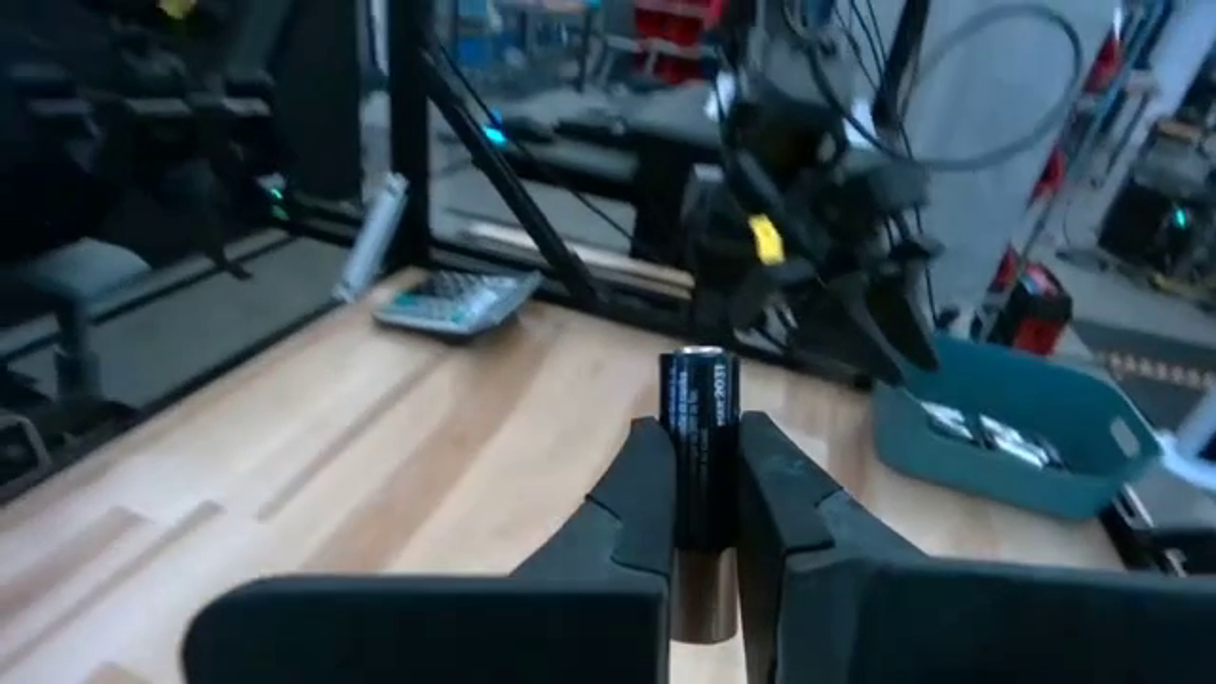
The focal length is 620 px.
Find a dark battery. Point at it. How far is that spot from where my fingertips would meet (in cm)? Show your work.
Where the fingertips would meet: pixel (676, 450), depth: about 10.9 cm
Dark battery: pixel (698, 369), depth: about 9.9 cm
Ahead = object depth - fingertip depth = 9.9 - 10.9 = -1.0 cm
Right of the fingertips: about 0.3 cm
Down from the fingertips: about -1.5 cm
Distance = sqrt(ahead^2 + right^2 + down^2) = sqrt((-1.0)^2 + 0.3^2 + (-1.5)^2) = 1.8 cm
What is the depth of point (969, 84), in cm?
186.5
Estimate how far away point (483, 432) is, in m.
0.50
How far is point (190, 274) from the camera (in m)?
0.65
